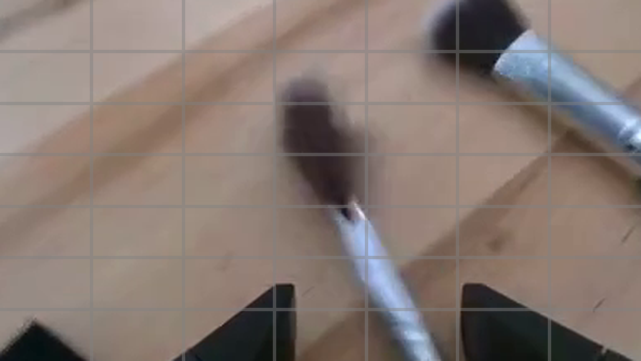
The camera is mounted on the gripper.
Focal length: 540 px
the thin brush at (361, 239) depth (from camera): 12cm.
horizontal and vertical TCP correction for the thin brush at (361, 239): Left: 0cm, up: 1cm.
